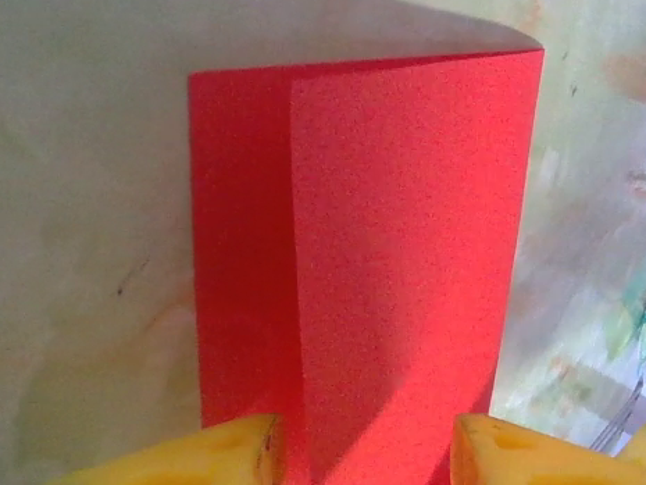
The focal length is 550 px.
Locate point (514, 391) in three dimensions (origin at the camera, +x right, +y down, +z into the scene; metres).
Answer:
(0.085, 0.066, 0.236)

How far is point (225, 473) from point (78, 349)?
0.082 ft

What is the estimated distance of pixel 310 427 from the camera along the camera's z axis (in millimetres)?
90

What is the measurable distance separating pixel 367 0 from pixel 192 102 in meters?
0.034

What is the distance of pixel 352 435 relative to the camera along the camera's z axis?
0.101 meters

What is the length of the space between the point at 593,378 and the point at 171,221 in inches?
14.98

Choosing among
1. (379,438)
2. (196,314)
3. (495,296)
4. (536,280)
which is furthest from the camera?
(536,280)

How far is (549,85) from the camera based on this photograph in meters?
0.141

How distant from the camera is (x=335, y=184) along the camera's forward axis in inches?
3.08

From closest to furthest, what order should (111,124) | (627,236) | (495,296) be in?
(111,124) < (495,296) < (627,236)

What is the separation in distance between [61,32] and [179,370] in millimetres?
52

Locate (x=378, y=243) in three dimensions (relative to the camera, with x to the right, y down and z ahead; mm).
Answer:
(9, 0, 91)

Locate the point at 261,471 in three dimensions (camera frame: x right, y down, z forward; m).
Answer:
(-0.009, 0.032, 0.078)

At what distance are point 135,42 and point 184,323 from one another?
0.134 ft

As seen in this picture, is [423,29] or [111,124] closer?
[111,124]

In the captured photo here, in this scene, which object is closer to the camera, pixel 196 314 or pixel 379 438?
pixel 196 314

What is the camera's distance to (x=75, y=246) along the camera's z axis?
67mm

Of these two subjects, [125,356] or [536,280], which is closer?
[125,356]

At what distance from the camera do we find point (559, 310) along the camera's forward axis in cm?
23.6

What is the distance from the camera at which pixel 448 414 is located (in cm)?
13.6

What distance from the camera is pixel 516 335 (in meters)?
0.205

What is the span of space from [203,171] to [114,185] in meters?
0.011

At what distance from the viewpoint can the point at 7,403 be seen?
6.9 centimetres
